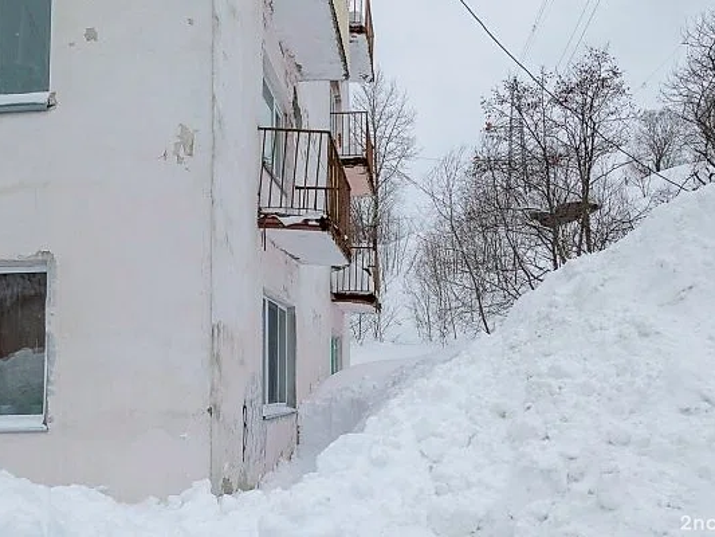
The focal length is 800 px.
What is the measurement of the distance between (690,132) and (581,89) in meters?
7.48

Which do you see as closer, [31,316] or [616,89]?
[31,316]

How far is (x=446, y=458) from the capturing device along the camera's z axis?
563 cm

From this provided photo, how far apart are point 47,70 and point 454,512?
4.84 metres

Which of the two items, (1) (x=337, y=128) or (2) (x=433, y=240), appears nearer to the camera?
(1) (x=337, y=128)

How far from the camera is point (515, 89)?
18.9 m

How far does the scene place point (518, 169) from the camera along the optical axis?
19241mm

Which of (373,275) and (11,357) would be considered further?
(373,275)

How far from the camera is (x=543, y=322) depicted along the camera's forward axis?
730cm

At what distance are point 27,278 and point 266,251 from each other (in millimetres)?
2649

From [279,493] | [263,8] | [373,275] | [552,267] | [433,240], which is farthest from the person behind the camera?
[433,240]

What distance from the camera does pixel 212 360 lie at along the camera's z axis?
631cm

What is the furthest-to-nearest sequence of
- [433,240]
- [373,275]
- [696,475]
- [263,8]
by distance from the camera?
[433,240] → [373,275] → [263,8] → [696,475]

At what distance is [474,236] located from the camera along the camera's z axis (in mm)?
25697

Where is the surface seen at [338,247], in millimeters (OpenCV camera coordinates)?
(-218, -243, 9334)

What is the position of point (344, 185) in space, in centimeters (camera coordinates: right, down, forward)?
(-16, -101, 979)

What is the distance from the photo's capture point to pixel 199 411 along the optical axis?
6.22 metres

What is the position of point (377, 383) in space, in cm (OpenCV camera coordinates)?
(30, 168, 1167)

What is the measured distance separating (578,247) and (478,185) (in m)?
4.19

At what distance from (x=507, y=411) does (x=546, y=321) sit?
4.85ft

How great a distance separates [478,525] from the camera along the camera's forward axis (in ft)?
16.1

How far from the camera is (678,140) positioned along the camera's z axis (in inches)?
1468

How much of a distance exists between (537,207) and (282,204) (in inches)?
435
